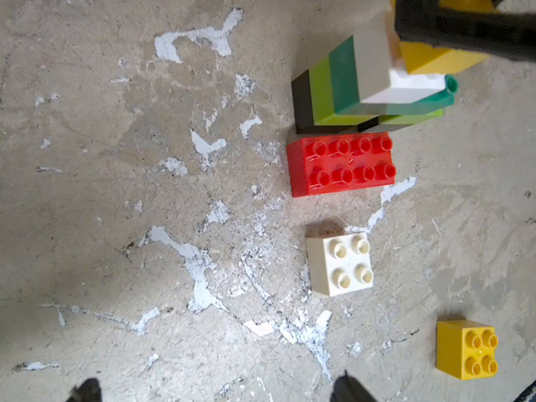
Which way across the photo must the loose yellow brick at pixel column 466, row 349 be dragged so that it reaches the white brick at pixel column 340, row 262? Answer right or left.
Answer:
left
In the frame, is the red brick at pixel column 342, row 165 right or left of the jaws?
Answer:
right
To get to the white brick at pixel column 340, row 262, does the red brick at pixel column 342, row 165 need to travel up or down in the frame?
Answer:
down
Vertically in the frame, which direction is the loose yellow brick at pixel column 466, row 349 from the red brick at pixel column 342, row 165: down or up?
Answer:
down
